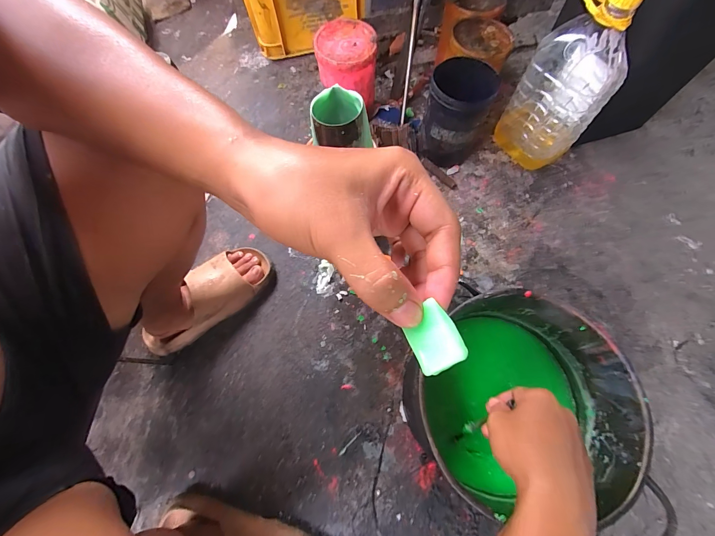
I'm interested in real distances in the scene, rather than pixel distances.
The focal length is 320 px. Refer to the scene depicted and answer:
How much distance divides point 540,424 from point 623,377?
0.630ft

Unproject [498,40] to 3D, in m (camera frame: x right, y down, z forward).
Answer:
(0.290, -0.470, 0.651)

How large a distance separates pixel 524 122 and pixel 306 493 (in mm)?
825

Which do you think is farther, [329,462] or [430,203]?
[329,462]

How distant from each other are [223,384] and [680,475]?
0.79 m

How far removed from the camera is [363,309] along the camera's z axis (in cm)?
62.3

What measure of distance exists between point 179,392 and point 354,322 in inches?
14.51

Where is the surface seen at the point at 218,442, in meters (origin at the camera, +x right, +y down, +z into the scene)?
(-0.253, 0.318, 0.575)

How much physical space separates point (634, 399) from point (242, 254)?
664mm

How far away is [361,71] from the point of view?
644mm

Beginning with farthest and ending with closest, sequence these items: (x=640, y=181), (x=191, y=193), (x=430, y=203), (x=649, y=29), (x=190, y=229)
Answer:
1. (x=640, y=181)
2. (x=649, y=29)
3. (x=190, y=229)
4. (x=191, y=193)
5. (x=430, y=203)

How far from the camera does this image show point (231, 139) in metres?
0.17

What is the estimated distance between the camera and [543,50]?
58.9cm

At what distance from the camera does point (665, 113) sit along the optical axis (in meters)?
0.81

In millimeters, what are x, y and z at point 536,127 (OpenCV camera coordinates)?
(370, -289, 652)

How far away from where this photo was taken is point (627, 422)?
37.7 centimetres

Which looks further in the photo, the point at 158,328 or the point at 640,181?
the point at 640,181

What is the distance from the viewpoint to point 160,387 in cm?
62.5

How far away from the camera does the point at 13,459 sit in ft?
0.97

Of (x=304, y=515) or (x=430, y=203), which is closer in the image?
(x=430, y=203)

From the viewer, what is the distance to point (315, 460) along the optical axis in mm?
529

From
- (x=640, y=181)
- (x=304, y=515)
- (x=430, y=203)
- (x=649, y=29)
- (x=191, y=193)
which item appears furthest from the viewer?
(x=640, y=181)

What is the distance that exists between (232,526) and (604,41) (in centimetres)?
97.2
